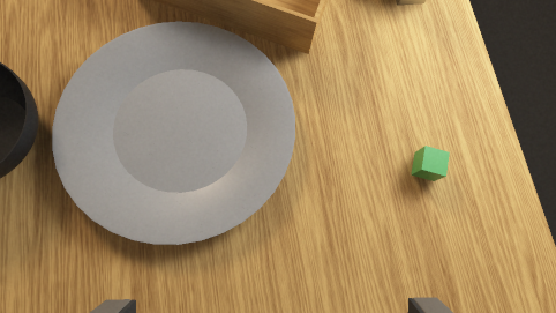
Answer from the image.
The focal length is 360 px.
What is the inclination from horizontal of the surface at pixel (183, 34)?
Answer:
14°
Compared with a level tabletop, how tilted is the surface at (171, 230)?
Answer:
15°
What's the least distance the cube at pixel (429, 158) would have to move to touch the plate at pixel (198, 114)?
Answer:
12.6 cm
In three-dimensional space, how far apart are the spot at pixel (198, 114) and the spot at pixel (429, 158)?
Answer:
23.3 cm
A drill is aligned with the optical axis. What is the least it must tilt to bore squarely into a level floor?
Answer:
16°
